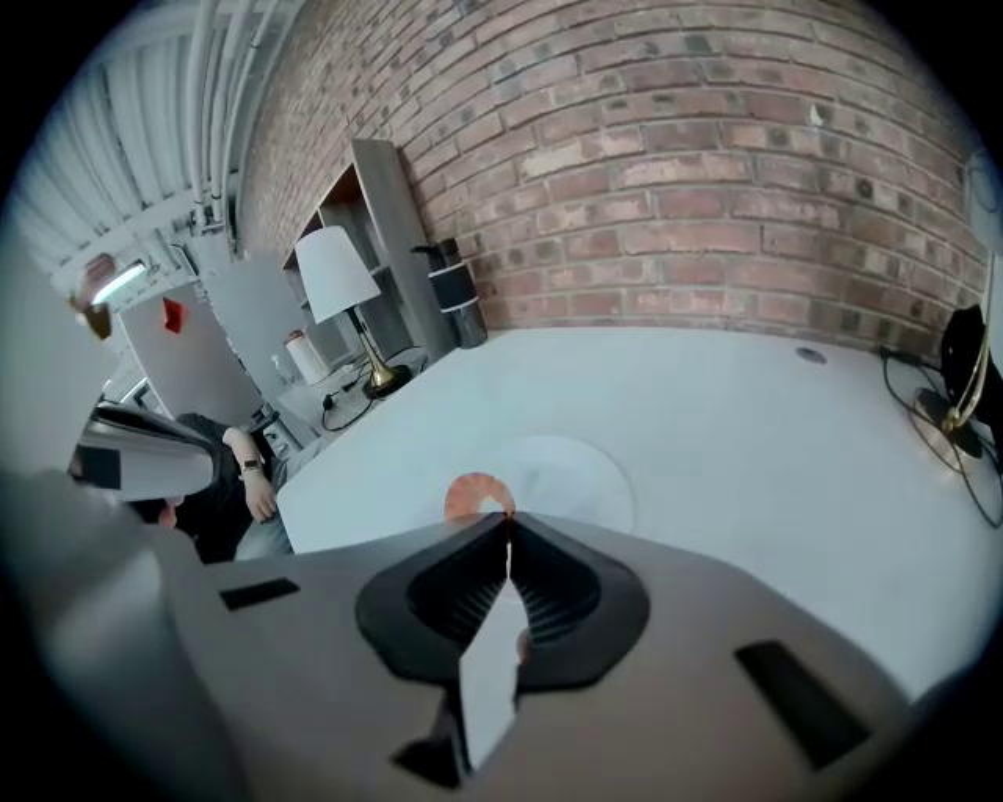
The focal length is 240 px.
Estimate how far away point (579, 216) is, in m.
0.362
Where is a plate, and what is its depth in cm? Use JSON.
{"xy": [585, 470], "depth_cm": 19.7}
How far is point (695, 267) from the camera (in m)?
0.311
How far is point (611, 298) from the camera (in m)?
0.425
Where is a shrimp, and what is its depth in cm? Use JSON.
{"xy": [470, 497], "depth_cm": 12.0}
